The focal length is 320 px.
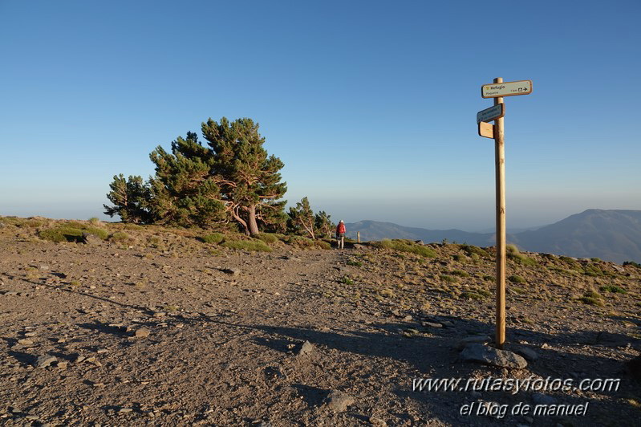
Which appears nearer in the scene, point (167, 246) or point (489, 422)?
point (489, 422)

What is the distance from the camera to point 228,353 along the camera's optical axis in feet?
19.1

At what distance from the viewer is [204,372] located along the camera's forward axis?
511 centimetres

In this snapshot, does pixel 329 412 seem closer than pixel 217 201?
Yes

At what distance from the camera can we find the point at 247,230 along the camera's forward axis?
30922 mm

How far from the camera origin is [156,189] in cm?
2820

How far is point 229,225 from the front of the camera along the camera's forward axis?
3062cm

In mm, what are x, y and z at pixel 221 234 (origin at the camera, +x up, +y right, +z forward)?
(-1552, -7204, 23422)

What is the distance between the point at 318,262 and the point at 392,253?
24.0 ft

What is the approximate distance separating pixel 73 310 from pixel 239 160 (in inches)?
819

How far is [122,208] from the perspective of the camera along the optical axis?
33438mm

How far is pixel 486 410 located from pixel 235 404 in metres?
3.37

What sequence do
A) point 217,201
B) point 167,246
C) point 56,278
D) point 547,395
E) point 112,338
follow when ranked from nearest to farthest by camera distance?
1. point 547,395
2. point 112,338
3. point 56,278
4. point 167,246
5. point 217,201

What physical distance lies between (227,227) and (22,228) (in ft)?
47.1

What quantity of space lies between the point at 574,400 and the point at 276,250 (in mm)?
19115

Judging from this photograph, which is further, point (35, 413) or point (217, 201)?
point (217, 201)

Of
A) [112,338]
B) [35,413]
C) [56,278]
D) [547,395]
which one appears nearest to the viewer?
[35,413]

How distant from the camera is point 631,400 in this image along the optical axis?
14.6 feet

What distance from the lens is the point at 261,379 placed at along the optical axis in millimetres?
4941

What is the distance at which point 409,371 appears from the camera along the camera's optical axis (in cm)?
536

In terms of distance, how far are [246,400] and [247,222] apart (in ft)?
93.8

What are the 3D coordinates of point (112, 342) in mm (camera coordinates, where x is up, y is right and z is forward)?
(-2463, -3975, 6137)

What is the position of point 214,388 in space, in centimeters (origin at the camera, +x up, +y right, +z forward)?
(-253, -154, 466)
